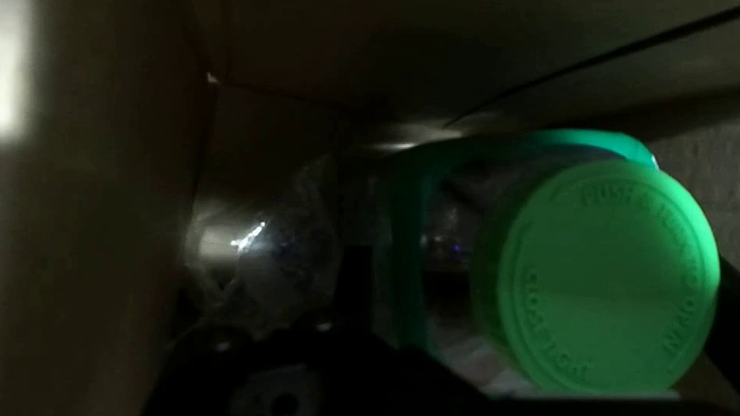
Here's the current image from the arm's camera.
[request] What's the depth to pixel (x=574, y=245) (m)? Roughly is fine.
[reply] 0.12 m.
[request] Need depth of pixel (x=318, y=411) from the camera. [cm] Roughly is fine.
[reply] 12 cm.
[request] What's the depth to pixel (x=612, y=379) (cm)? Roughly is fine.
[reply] 12 cm.
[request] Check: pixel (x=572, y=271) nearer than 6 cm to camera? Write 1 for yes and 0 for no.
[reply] 0
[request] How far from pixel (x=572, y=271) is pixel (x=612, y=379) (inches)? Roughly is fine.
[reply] 1 in.
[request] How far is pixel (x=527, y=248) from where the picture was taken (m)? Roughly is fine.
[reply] 0.12 m.
